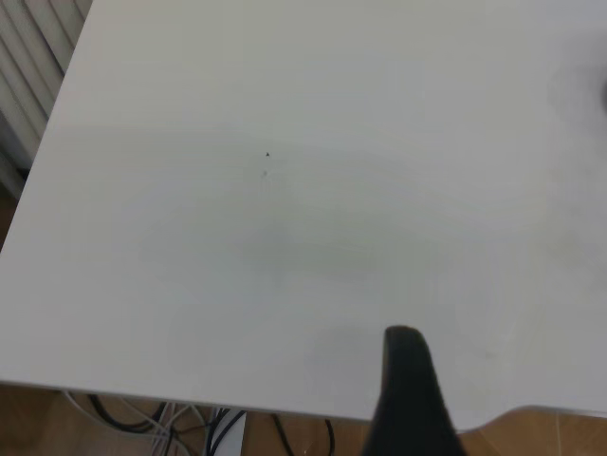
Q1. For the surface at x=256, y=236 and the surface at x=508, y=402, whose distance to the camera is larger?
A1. the surface at x=256, y=236

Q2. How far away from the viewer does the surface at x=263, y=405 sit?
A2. 44.6 centimetres

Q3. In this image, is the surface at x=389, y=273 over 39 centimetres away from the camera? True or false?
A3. true

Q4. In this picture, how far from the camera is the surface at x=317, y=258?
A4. 50.4 centimetres

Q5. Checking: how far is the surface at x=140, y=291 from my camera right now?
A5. 49.2 centimetres

